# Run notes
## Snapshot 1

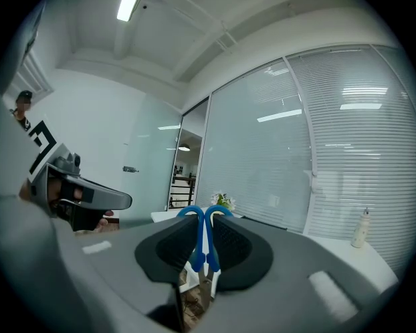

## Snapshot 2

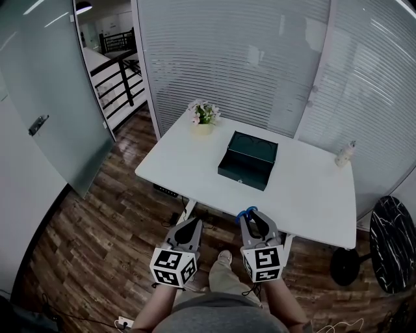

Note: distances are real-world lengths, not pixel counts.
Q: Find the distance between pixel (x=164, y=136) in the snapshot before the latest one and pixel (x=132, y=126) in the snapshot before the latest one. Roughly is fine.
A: ~0.6 meters
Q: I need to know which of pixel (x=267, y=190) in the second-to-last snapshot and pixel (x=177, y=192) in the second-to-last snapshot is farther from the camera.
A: pixel (x=177, y=192) in the second-to-last snapshot
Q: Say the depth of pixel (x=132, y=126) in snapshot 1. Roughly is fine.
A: ~1.3 meters
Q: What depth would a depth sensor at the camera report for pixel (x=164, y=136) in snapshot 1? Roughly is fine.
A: ~1.8 meters
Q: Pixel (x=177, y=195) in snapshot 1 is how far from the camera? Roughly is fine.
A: ~2.8 meters
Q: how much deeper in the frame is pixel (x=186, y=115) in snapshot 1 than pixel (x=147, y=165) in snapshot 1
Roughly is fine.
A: ~0.5 meters
